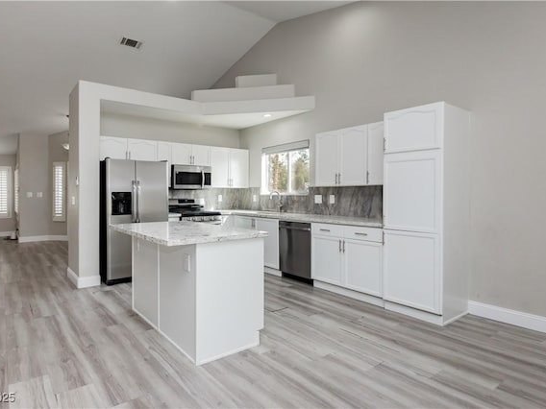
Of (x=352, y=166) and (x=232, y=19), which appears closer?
(x=352, y=166)

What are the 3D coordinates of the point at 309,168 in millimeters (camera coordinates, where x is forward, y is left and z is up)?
(5516, -564, 565)

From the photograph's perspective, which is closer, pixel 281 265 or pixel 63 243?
pixel 281 265

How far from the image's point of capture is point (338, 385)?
2.22 m

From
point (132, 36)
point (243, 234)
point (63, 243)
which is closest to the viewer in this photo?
point (243, 234)

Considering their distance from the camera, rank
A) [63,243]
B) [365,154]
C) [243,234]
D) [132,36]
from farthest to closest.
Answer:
[63,243] → [132,36] → [365,154] → [243,234]

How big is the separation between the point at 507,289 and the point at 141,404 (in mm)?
3286

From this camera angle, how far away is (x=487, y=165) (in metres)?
3.48

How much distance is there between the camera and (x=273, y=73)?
6043 millimetres

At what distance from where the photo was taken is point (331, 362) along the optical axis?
252 cm

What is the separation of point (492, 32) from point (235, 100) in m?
3.54

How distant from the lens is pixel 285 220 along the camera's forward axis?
15.9ft

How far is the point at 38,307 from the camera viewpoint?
12.1 ft

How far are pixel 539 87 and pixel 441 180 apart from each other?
1.16 metres

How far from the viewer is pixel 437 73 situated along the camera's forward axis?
386 cm

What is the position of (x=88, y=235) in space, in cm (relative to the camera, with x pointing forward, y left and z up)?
(459, 242, -41)

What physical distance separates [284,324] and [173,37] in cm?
474

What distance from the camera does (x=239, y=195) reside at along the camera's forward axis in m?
7.01

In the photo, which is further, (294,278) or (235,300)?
(294,278)

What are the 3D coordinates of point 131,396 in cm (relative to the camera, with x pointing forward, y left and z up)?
(208, 84, -114)

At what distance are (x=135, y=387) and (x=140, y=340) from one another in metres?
0.74

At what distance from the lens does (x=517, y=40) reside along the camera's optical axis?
3.25 m

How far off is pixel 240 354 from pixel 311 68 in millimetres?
4289
